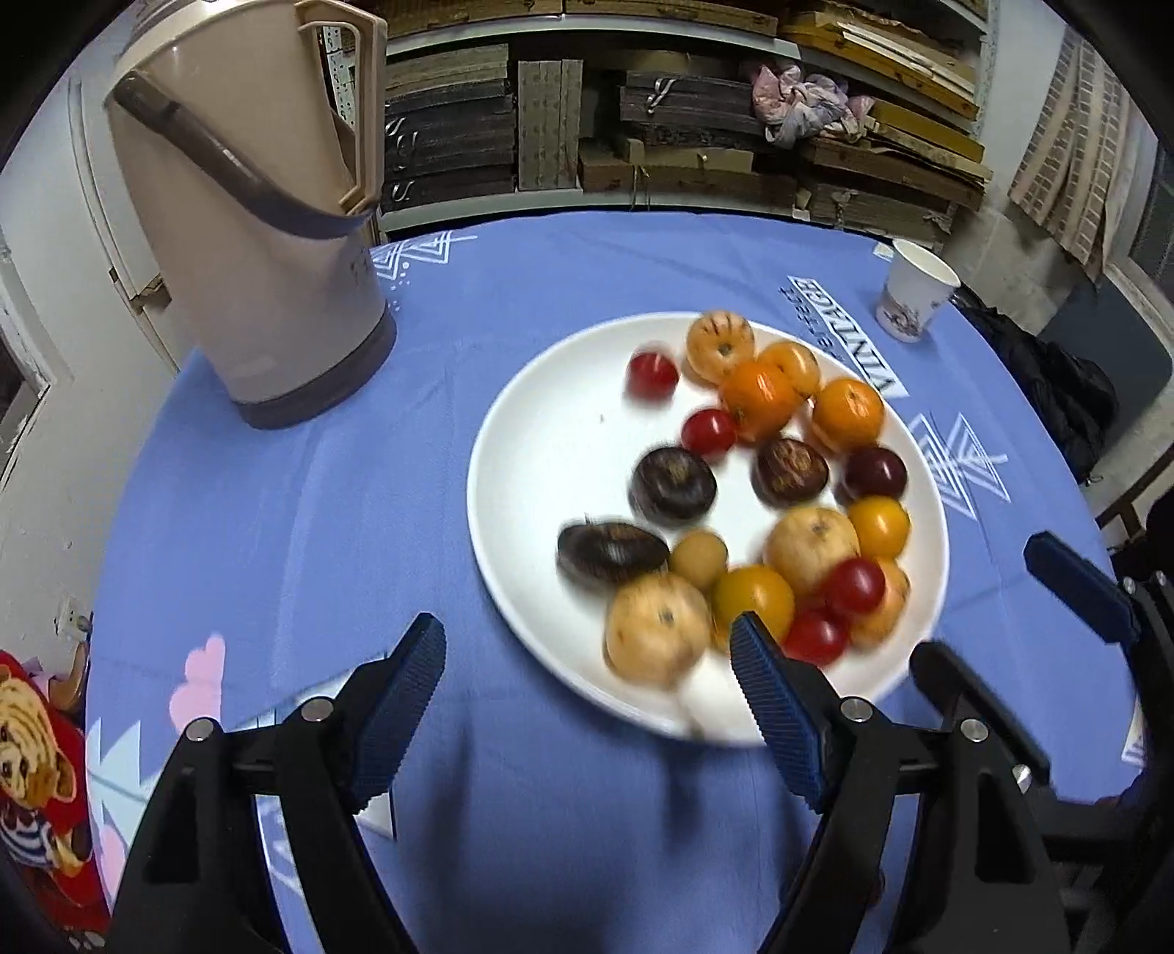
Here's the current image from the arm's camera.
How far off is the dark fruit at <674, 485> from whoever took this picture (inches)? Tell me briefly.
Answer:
Roughly 8.4 in.
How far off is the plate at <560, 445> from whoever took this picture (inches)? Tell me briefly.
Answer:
Roughly 9.9 in.
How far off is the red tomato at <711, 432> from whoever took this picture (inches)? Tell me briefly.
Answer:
Roughly 9.1 in.
